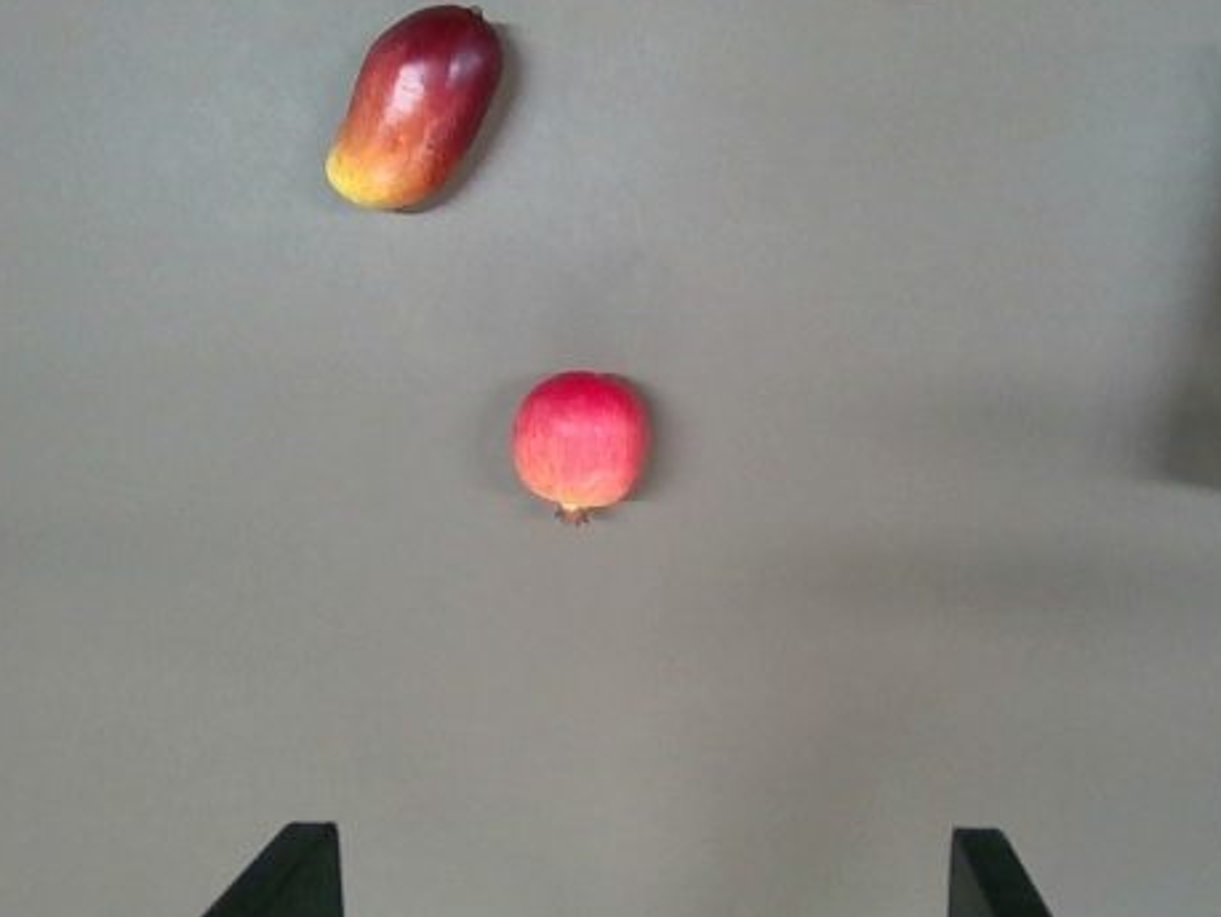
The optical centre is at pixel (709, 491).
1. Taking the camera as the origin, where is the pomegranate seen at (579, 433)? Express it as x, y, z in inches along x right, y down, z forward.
(-2.8, -1.2, 22.1)
